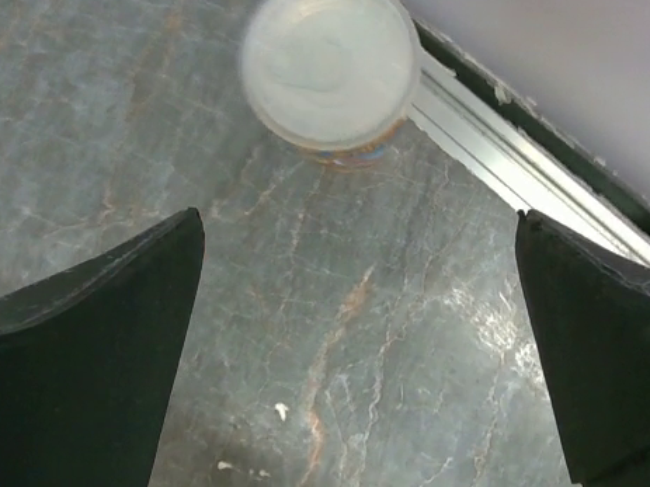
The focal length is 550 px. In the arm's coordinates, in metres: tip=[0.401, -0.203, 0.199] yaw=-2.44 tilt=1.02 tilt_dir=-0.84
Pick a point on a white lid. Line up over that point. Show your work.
White lid: at (330, 51)
Spot straight below the gripper: (370, 234)
Gap right in the image ≈ -0.012 m
Gap up in the image ≈ 0.065 m
Image right, in the arm's axes = (cos(yaw), sin(yaw)) = (cos(-2.44), sin(-2.44)) = (-0.764, -0.645)
Image up, in the arm's axes = (-sin(yaw), cos(yaw)) = (0.645, -0.764)
Move = gap right * image right + gap up * image up = -0.012 * (-0.764, -0.645) + 0.065 * (0.645, -0.764) = (0.051, -0.042) m
Goal = tip + move = (0.401, -0.203) + (0.051, -0.042) = (0.452, -0.245) m
Length of the move = sqrt(0.051^2 + (-0.042)^2) = 0.066 m
Lined up before the move (within 0.02 m)? 0.066 >= 0.02, so no
